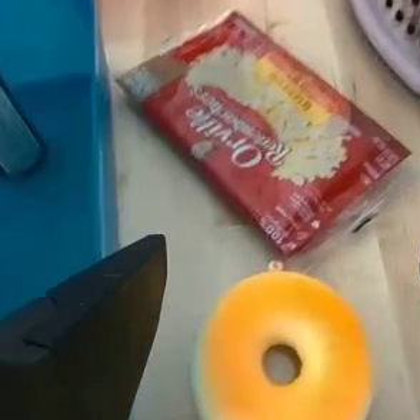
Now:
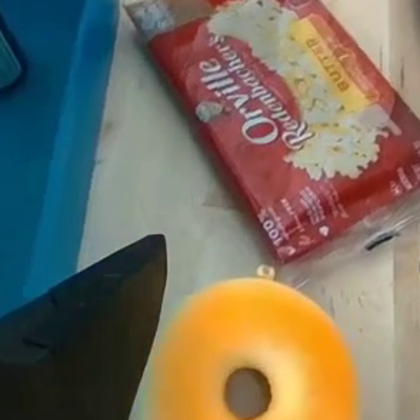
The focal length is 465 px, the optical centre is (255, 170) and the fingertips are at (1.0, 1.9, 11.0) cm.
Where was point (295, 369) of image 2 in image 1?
[318, 340]
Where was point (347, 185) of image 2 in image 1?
[326, 184]
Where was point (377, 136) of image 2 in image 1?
[342, 140]
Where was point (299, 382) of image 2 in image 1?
[322, 349]
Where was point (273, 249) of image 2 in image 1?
[277, 247]
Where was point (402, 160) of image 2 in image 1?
[366, 155]
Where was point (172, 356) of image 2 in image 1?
[214, 343]
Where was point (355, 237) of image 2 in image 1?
[342, 225]
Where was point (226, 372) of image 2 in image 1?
[261, 350]
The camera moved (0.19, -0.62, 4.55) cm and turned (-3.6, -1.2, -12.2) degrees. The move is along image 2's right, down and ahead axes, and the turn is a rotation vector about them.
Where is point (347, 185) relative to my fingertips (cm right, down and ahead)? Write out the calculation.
Match in image 1: (326, 184)
Lens distortion: small
Corrected for the turn = (326, 184) rotated by (3.6, 1.2, 12.2) degrees = (334, 171)
Disparity in y = 171 - 185 = -14 px
Pixels from centre = 171 - 170 = 1 px
Depth = (focal length * move down - pixels from centre * move ahead) / disparity = (465 * (-0.62) - 1 * 4.55) / (-14) = (-288.3 - 4.55) / (-14) = -292.85 / (-14) = 20.9 cm
Right of the camera = (x - centre x) * depth / focal length = (347 - 255) * 20.9 / 465 = 4.1 cm
Down from the camera = (y - centre y) * depth / focal length = (185 - 170) * 20.9 / 465 = 0.7 cm
From the fingertips = (right, down, depth) - fingertips = (4.1, 0.7, 20.9) - (1.0, 1.9, 11.0) = (3.1, -1.2, 9.9) cm
Between the fingers? no
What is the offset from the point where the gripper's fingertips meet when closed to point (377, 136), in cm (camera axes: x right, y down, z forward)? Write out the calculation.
Match in image 1: (342, 140)
Lens distortion: small
Corrected for the turn = (342, 140) rotated by (3.6, 1.2, 12.2) degrees = (360, 131)
Disparity in x = 360 - 377 = -17 px
Pixels from centre = 360 - 255 = 105 px
Depth = (focal length * move right - pixels from centre * move ahead) / disparity = (465 * 0.19 - 105 * 4.55) / (-17) = (88.35 - 477.75) / (-17) = -389.4 / (-17) = 22.9 cm
Right of the camera = (x - centre x) * depth / focal length = (377 - 255) * 22.9 / 465 = 6.0 cm
Down from the camera = (y - centre y) * depth / focal length = (136 - 170) * 22.9 / 465 = -1.7 cm
From the fingertips = (right, down, depth) - fingertips = (6.0, -1.7, 22.9) - (1.0, 1.9, 11.0) = (5.0, -3.6, 11.9) cm
Between the fingers? no
